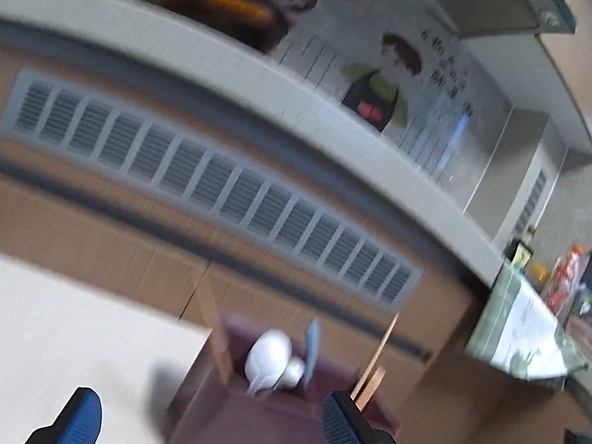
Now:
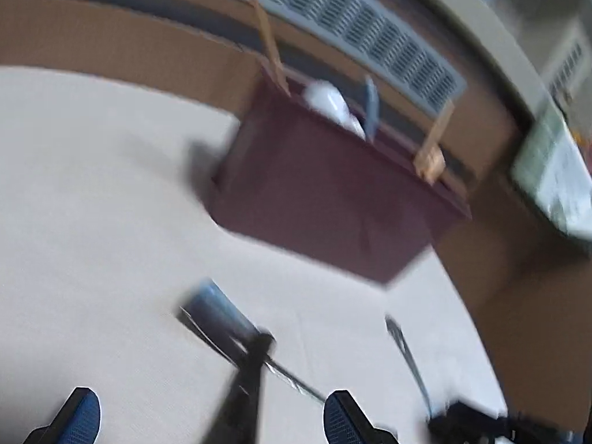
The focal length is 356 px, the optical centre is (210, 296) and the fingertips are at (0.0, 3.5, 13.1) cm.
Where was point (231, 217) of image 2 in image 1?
out of view
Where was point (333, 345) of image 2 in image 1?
out of view
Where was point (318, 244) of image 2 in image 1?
out of view
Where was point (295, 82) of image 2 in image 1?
[240, 337]
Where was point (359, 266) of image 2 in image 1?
out of view
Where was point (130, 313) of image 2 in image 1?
out of view
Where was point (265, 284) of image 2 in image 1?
out of view
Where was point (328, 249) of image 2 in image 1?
out of view
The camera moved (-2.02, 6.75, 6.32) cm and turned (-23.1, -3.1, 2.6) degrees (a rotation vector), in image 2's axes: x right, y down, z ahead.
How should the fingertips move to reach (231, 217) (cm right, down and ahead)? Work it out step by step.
In image 1: out of view, so can't triangulate
Estimated depth ~ 23.1 cm
Right of the camera ~ 1.4 cm
Down from the camera ~ -5.3 cm
Offset = (right, down, depth) - fingertips = (1.4, -5.3, 23.1) - (0.0, 3.5, 13.1) = (1.4, -8.8, 10.0) cm
Between the fingers? no
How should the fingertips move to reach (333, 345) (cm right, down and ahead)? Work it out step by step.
In image 1: out of view, so can't triangulate
Estimated depth ~ 21.4 cm
Right of the camera ~ 7.7 cm
Down from the camera ~ 3.1 cm
Offset = (right, down, depth) - fingertips = (7.7, 3.1, 21.4) - (0.0, 3.5, 13.1) = (7.7, -0.4, 8.3) cm
Between the fingers? no
